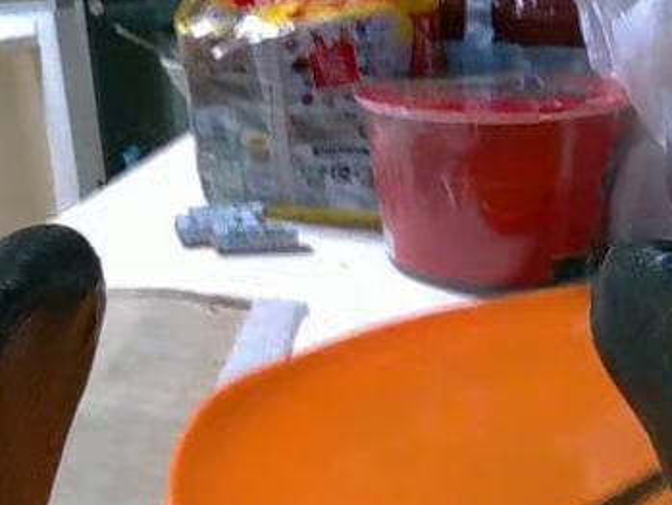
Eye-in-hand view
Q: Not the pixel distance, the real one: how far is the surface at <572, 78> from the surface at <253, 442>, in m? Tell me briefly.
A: Going straight from the surface at <572, 78> to the surface at <253, 442> covers 0.241 metres.
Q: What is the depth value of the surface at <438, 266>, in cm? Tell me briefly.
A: The surface at <438, 266> is at a depth of 35.8 centimetres.
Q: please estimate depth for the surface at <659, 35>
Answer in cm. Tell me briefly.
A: From the viewpoint of this photo, the surface at <659, 35> is 29.5 centimetres away.
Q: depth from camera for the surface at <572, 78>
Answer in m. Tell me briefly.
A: From the viewpoint of this photo, the surface at <572, 78> is 0.370 metres away.
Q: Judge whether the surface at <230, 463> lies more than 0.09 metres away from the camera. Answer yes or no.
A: yes
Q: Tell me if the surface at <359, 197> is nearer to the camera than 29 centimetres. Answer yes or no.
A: no
